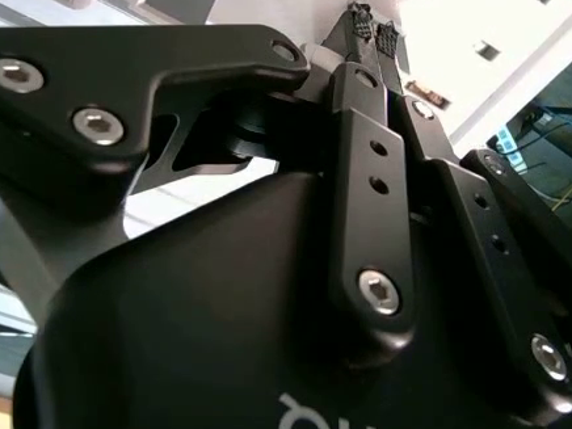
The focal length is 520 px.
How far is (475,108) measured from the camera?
0.303m

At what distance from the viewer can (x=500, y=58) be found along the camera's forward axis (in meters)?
0.278

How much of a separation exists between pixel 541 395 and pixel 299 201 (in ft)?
0.154

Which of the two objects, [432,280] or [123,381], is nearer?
[123,381]

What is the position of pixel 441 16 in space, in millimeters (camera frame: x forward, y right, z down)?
(262, 82, -104)

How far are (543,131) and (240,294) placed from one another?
131.5 centimetres

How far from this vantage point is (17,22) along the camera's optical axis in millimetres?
284

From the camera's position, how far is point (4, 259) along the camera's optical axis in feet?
0.268

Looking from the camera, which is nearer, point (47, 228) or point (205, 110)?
point (47, 228)

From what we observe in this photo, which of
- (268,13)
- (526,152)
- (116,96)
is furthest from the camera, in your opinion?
(526,152)

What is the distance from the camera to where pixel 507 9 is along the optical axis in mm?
258

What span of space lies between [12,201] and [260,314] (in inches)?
1.59

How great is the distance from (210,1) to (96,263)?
0.712 feet

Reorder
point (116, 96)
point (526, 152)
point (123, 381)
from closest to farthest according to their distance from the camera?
point (123, 381)
point (116, 96)
point (526, 152)

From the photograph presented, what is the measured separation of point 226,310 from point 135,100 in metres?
0.038

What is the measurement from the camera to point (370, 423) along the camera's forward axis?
6.7cm

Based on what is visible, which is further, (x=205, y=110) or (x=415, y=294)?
(x=205, y=110)

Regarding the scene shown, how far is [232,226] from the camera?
0.080 m

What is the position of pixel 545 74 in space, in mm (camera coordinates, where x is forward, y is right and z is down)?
(280, 146, -79)

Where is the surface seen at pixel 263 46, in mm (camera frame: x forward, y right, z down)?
(114, -5, -37)

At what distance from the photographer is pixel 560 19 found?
0.258 metres

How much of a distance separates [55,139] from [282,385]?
45 millimetres

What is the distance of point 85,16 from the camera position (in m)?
0.278
